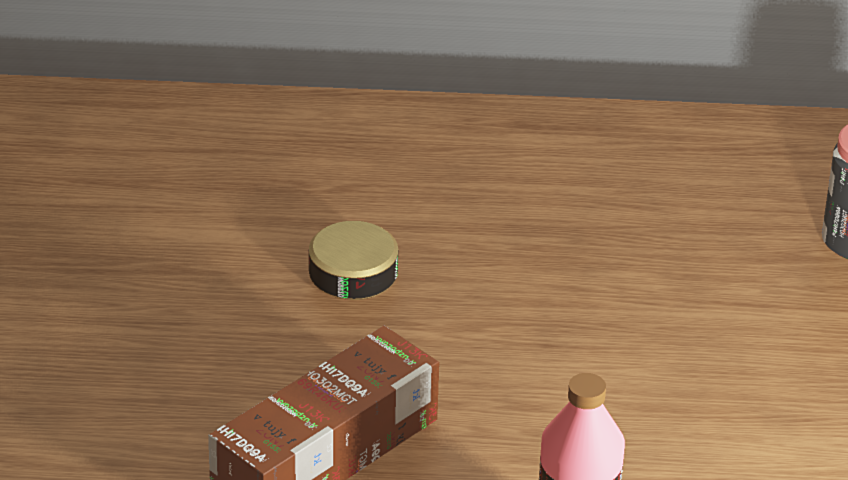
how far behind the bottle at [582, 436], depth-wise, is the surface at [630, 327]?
~0.36 m.
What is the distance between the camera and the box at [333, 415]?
~2.38 m.
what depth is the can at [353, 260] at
~2.60 m.
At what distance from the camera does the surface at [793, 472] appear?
~2.44 m.
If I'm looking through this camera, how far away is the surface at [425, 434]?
~2.46 m.
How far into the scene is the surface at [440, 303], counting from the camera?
~2.61 m.
